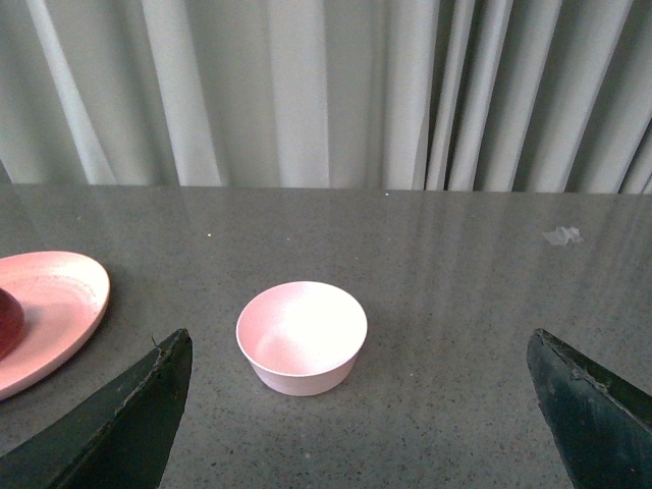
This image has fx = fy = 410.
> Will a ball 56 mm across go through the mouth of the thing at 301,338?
Yes
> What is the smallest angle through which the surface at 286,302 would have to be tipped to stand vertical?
About 23°
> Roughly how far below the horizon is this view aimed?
About 33°
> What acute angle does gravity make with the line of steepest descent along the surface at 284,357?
About 87°
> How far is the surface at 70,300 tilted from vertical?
About 86°
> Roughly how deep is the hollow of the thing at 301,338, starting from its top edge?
About 40 mm
